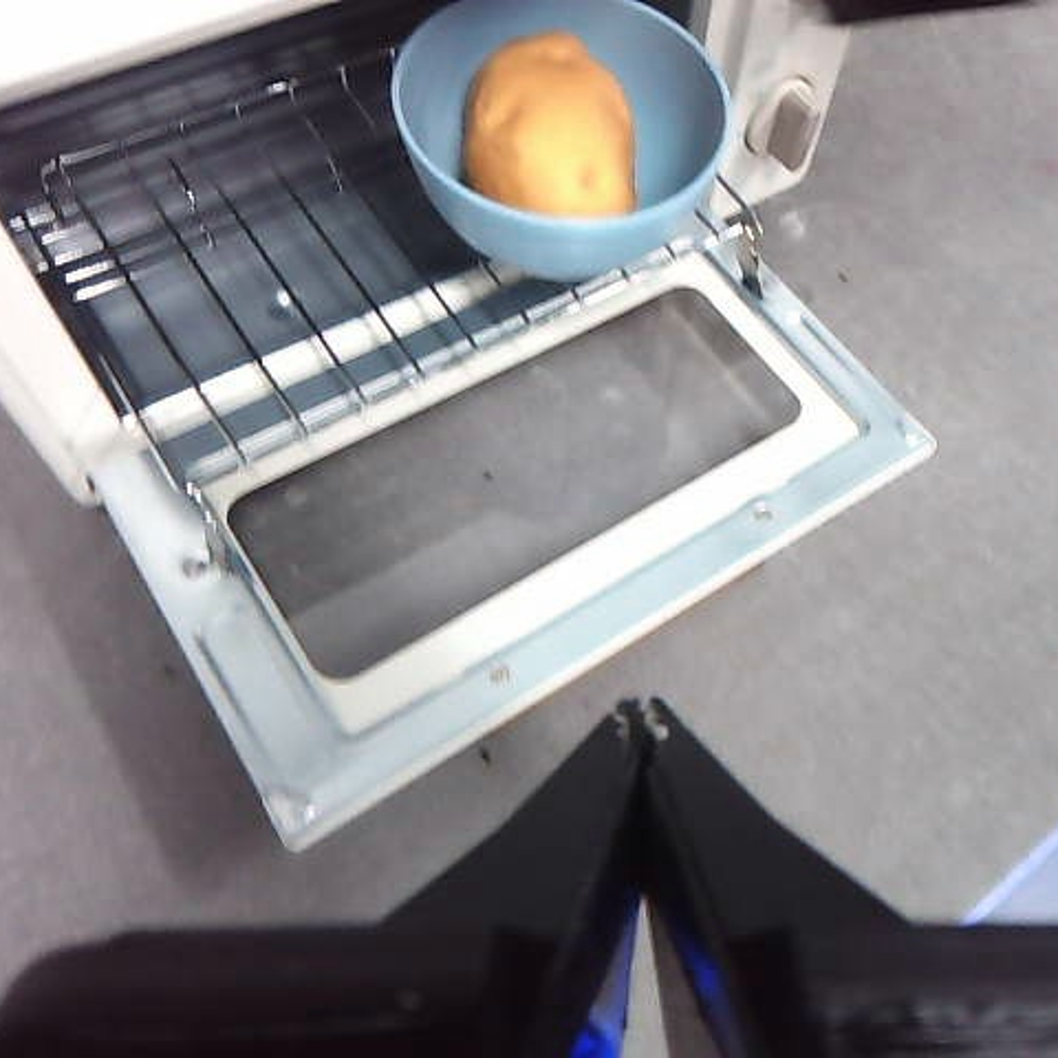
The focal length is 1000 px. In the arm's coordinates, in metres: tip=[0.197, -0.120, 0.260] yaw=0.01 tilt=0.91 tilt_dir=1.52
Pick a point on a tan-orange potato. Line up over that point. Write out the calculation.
Tan-orange potato: pixel (552, 124)
Spot straight below the gripper: (587, 1007)
Gap right in the image ≈ -0.022 m
Gap up in the image ≈ 0.263 m
Image right, in the arm's axes = (cos(yaw), sin(yaw)) = (cos(0.01), sin(0.01)) = (1.000, 0.010)
Image up, in the arm's axes = (-sin(yaw), cos(yaw)) = (-0.010, 1.000)
Move = gap right · image right + gap up · image up = -0.022 · (1.000, 0.010) + 0.263 · (-0.010, 1.000) = (-0.025, 0.263) m
Goal = tip + move = (0.197, -0.120) + (-0.025, 0.263) = (0.172, 0.143) m
Length of the move = √((-0.025)² + 0.263²) = 0.264 m
Lined up before the move (within 0.02 m)? 0.264 ≥ 0.02, so no
